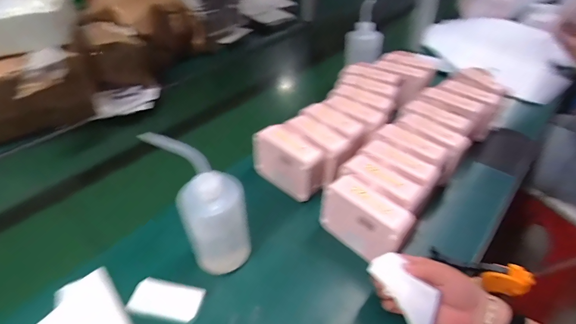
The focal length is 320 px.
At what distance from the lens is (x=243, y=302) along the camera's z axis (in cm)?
44.5

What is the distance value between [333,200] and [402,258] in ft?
0.409

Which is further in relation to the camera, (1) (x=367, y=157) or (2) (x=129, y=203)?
(2) (x=129, y=203)

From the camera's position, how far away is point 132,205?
674 mm

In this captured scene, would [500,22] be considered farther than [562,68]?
Yes

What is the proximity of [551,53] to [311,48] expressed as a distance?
30.96 inches

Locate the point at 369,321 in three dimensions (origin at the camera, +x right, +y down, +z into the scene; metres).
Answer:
(0.108, 0.210, 0.428)

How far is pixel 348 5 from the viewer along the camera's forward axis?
3.752 feet

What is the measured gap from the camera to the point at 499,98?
65.3 cm

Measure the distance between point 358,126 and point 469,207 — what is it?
0.237 metres

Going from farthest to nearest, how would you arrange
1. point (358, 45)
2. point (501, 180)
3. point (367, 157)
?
point (358, 45) → point (501, 180) → point (367, 157)

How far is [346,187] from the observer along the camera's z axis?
0.477 metres

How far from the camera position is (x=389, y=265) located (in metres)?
0.400

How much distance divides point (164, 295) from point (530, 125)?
0.894m

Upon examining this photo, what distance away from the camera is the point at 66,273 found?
597mm

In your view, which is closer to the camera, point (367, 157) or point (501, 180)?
point (367, 157)

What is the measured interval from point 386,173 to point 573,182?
0.681 m

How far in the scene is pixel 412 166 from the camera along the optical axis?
1.678 ft

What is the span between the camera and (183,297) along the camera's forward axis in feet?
1.454

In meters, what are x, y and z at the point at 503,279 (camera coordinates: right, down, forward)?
(0.301, 0.165, 0.453)

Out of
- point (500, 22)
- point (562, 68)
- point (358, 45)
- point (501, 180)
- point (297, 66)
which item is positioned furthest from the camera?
point (297, 66)

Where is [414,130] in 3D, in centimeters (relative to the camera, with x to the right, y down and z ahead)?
(22.5, -5.6, 57.9)

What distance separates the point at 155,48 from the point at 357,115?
2.128 ft
